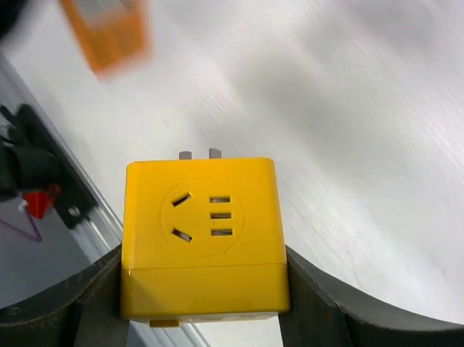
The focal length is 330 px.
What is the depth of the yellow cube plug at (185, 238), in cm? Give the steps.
Real size ≈ 5.6 cm
Edges: (123, 244), (281, 229)
Size in the image = √((281 − 123)² + (244 − 229)²) = 159 px
Depth = focal length × real size / size in the image = 330 × 5.6 / 159 = 11.6 cm
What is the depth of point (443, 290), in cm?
28.7
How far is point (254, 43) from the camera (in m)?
0.32
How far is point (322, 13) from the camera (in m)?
0.29
